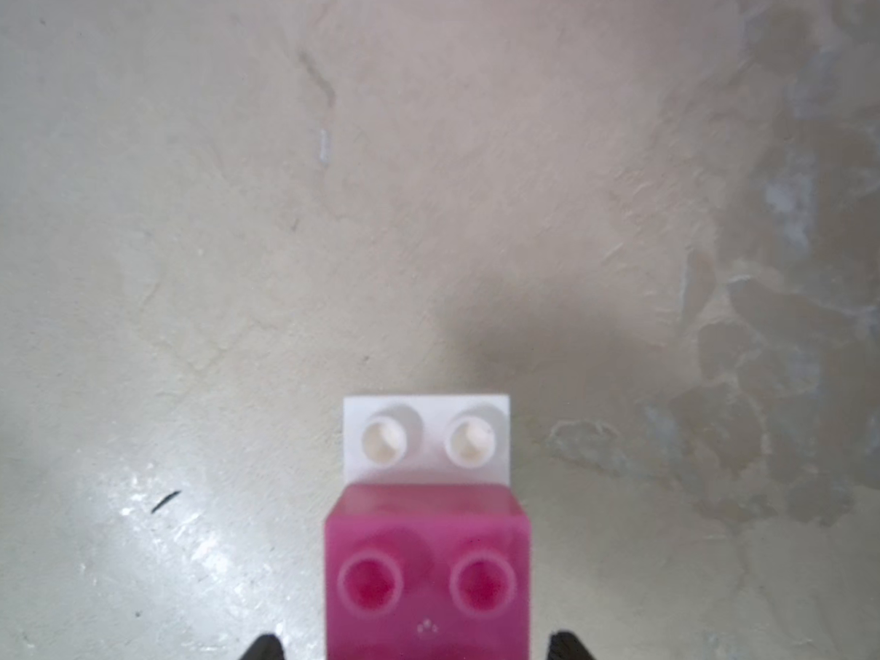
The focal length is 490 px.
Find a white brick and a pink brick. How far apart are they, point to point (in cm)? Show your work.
White brick: at (427, 434), depth ≈ 9.1 cm
Pink brick: at (427, 615), depth ≈ 7.4 cm
Offset in the image plane ≈ 2.4 cm
Depth offset = 9.1 - 7.4 = 1.7 cm
Distance = √(offset in the image plane² + depth offset²) = √(2.4² + 1.7²) = 2.9 cm
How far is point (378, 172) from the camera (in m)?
0.150
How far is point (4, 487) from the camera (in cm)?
15.7
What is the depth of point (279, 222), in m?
0.151
